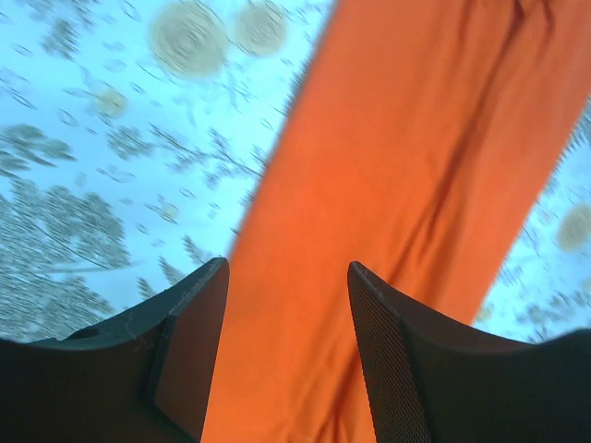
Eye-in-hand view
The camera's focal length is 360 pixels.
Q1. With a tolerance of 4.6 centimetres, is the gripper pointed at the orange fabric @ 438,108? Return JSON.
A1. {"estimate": false}

